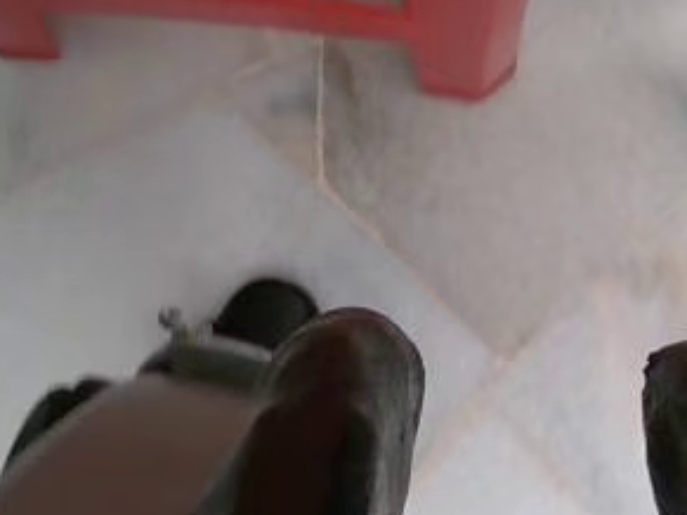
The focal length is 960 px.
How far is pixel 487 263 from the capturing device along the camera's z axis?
0.65m

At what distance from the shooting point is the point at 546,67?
645mm

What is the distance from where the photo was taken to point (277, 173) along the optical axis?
0.65 meters

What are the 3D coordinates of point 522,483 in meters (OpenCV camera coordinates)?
(0.124, 0.156, 0.648)

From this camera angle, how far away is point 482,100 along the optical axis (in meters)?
0.64

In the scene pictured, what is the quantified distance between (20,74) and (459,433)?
0.37 meters

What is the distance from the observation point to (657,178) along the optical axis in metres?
0.65

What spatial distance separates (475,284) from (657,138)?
0.16 m

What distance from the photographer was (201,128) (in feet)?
2.12

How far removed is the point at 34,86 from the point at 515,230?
32.5cm

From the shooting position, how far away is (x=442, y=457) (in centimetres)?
64.8

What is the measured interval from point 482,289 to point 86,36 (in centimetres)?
30.4

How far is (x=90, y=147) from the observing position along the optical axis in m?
0.65

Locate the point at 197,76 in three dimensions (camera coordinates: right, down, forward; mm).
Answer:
(-94, -117, 644)

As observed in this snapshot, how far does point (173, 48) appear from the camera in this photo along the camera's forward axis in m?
0.64

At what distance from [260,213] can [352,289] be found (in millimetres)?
78

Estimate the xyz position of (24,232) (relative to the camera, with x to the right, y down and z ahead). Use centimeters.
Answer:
(-20.3, -1.5, 64.6)

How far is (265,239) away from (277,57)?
0.391 feet
